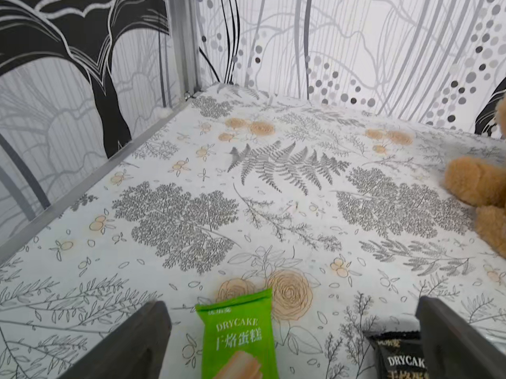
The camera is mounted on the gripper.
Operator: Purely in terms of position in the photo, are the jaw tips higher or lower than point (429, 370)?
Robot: In the photo, the jaw tips appear higher than point (429, 370).
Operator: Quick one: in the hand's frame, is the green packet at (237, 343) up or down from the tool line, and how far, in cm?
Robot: You'd move 8.9cm down.
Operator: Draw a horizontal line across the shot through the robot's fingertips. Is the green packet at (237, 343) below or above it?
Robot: The green packet at (237, 343) appears below the robot's fingertips in the shot.
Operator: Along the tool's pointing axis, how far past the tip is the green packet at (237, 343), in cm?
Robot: Around 4.1cm to go.
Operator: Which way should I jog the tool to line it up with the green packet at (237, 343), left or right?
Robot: Hmm, left.
